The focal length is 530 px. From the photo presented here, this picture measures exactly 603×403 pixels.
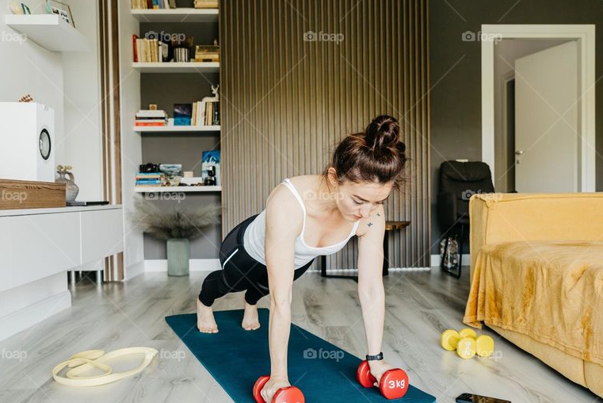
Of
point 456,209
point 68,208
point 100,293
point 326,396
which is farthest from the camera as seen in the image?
point 456,209

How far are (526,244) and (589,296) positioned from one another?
64 centimetres

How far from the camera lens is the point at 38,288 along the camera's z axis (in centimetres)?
295

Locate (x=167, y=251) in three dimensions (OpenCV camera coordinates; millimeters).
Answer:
(-1144, 424, 4554)

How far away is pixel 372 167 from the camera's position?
1442mm

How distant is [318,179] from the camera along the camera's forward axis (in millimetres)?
1660

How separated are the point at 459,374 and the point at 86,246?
217 cm

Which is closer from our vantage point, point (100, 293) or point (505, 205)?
point (505, 205)

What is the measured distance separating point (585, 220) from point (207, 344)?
186 centimetres

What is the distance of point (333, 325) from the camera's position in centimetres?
268

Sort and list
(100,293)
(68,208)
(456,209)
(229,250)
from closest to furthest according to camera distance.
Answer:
(229,250) < (68,208) < (100,293) < (456,209)

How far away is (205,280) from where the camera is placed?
8.27ft

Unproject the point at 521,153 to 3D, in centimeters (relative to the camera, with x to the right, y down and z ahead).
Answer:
(231, -50, 556)

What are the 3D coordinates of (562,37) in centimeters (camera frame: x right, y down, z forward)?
(240, -150, 488)

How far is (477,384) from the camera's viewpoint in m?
1.80

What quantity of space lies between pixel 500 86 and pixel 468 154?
249cm

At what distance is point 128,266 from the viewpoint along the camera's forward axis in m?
4.26

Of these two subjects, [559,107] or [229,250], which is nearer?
[229,250]

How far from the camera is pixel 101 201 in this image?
12.3ft

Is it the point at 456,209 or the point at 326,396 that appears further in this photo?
the point at 456,209

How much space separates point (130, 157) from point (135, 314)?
182 centimetres

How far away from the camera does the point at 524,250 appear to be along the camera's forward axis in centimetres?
218

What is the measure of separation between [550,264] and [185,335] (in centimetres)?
161
